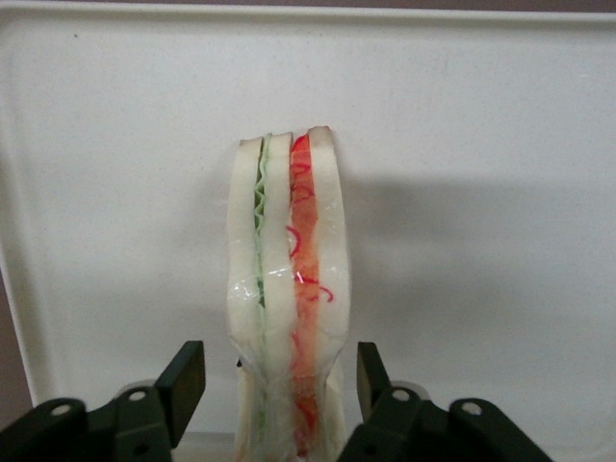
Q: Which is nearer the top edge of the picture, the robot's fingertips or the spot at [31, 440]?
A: The robot's fingertips.
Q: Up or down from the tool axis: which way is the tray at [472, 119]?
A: Up.
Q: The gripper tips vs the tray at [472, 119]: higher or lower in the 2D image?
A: Lower.
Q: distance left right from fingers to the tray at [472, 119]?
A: Right 9.3 cm.
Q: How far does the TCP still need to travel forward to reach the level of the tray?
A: 3.9 cm.
